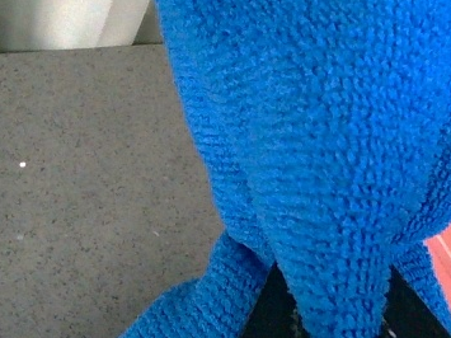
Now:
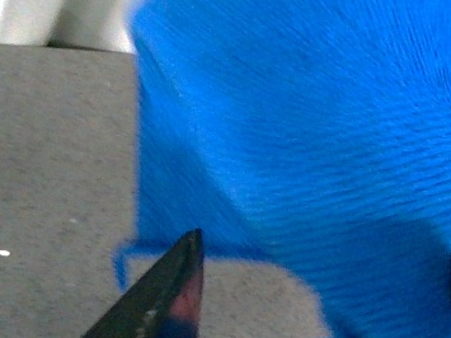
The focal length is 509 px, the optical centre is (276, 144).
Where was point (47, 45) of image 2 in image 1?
out of view
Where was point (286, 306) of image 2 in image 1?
hidden
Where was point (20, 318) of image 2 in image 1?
out of view
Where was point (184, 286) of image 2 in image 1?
on the gripper
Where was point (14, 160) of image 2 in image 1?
out of view
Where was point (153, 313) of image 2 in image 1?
on the gripper
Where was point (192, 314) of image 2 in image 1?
on the gripper
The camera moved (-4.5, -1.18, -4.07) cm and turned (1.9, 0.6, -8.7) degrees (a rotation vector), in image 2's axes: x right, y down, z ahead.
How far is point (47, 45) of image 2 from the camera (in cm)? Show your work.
In image 1: out of view, so can't triangulate
Estimated depth ≈ 52.9 cm
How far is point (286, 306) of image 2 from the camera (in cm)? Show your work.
In image 1: hidden, so can't triangulate
Estimated depth ≈ 50.6 cm
